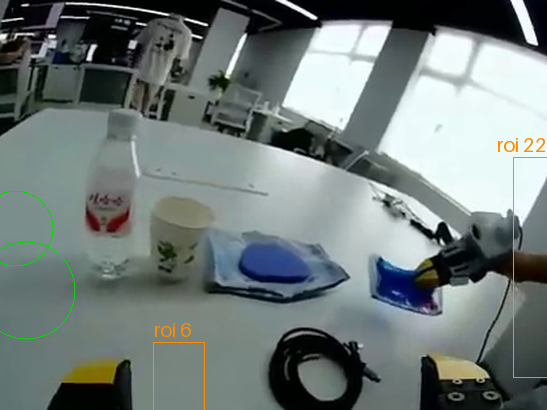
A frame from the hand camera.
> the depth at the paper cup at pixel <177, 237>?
0.27 metres
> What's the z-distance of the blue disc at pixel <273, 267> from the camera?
0.38 metres
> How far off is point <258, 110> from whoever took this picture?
3.35 metres
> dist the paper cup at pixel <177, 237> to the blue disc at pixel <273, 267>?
0.16 metres
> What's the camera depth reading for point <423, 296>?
0.37 metres
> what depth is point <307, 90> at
3.97 metres
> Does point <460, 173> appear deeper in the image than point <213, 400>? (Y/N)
Y
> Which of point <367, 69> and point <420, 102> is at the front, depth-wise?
point <420, 102>
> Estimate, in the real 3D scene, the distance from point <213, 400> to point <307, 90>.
4.29 metres
